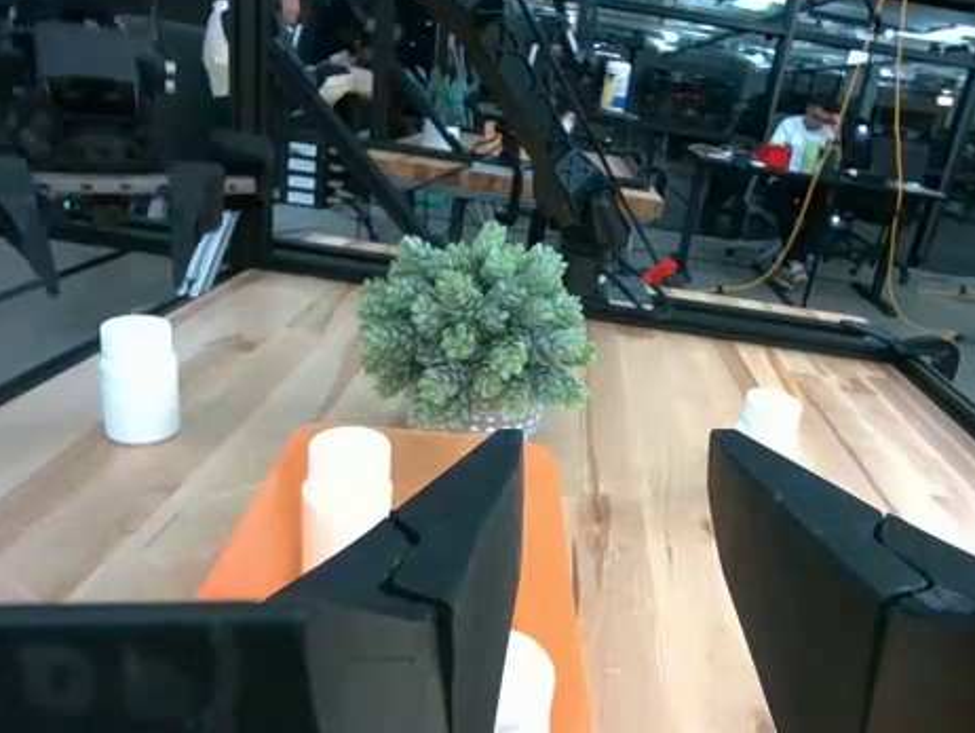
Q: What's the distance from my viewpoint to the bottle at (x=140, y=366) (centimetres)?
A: 39.4 centimetres
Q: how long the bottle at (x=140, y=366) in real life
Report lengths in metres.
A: 0.077 metres
